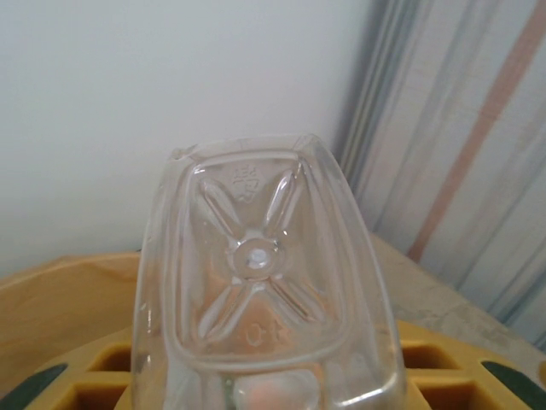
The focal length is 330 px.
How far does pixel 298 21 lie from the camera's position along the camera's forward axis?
640 millimetres

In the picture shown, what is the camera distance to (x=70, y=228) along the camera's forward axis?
57.1 centimetres

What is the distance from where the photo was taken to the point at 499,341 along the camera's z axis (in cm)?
61.3

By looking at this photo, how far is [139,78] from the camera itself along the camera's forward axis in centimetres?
51.3

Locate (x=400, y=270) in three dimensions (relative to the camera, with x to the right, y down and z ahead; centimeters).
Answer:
(29.0, 14.9, 73.5)

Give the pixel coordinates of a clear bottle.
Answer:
(260, 282)

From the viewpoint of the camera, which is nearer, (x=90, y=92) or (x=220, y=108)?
(x=90, y=92)

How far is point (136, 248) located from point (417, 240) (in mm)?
654

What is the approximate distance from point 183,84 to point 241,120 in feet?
0.493

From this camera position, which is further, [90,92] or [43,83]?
[90,92]

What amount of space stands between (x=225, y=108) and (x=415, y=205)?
1.638 ft

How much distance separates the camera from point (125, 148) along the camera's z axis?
55.9 cm

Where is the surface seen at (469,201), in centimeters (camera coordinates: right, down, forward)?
(42.4, -0.4, 69.9)

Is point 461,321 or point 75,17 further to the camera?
point 461,321

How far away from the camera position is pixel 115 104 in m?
0.511

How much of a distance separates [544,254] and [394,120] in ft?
1.316

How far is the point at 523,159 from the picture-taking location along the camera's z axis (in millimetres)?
607

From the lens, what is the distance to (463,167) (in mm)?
691
